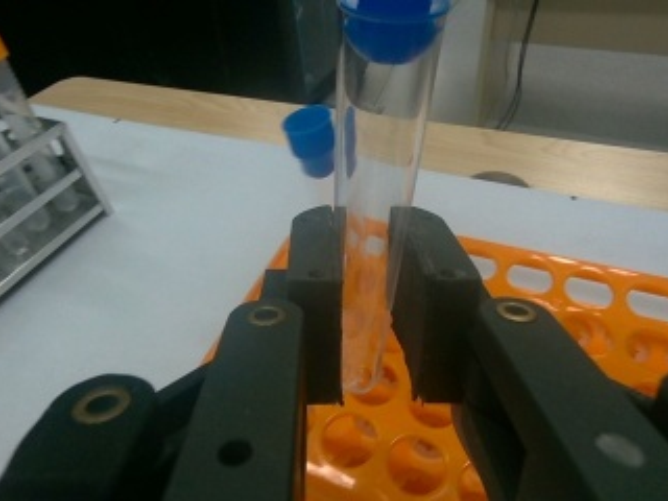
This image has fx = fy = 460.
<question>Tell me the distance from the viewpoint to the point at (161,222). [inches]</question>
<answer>12.4 inches, roughly.</answer>
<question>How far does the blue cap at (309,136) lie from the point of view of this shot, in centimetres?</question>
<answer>The blue cap at (309,136) sits about 14.1 centimetres away.</answer>
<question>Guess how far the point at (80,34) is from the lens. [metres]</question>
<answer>The depth is 1.128 metres.</answer>
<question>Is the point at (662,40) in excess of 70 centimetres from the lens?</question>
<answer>Yes.</answer>
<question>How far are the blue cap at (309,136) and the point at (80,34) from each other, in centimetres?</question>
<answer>127.6 centimetres or so.</answer>
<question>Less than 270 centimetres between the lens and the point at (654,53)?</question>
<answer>Yes.</answer>
